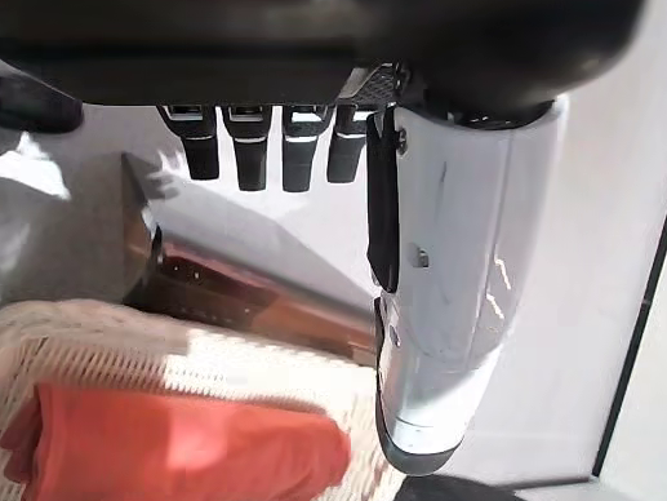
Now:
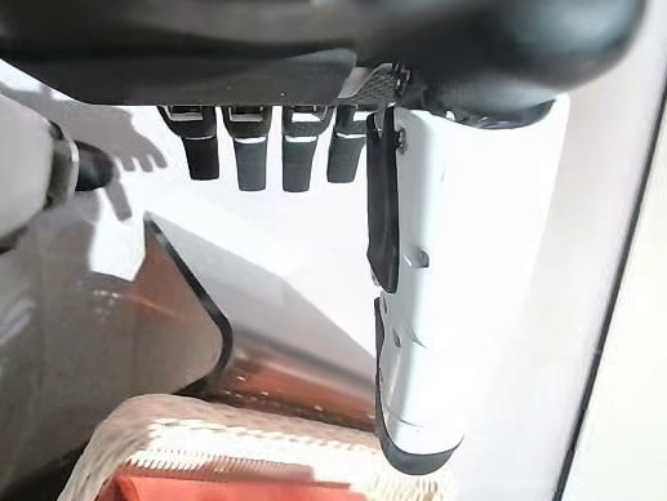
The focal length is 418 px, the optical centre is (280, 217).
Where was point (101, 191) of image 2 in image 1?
[79, 135]
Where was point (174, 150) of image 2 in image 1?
hidden
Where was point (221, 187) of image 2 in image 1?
hidden
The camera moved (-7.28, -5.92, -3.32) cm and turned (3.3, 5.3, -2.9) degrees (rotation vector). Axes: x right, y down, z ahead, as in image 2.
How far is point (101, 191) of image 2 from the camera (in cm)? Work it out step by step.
Same point in image 1: (79, 135)
Lens distortion: small
Without the rotation = (79, 135) rotated by (-3.3, -5.3, 2.9) degrees = (36, 145)
Parallax in x = 36 − 101 = -65 px
Pixels from centre = 36 − 280 = -244 px
Depth = (focal length × move right − pixels from centre × move ahead) ÷ parallax = (418 × (-7.28) − (-244) × (-3.32)) ÷ (-65) = (-3043.04 − 810.08) ÷ (-65) = -3853.12 ÷ (-65) = 59.3 cm
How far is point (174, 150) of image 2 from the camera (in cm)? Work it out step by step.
Same point in image 1: hidden, so can't triangulate
Depth ≈ 65.1 cm
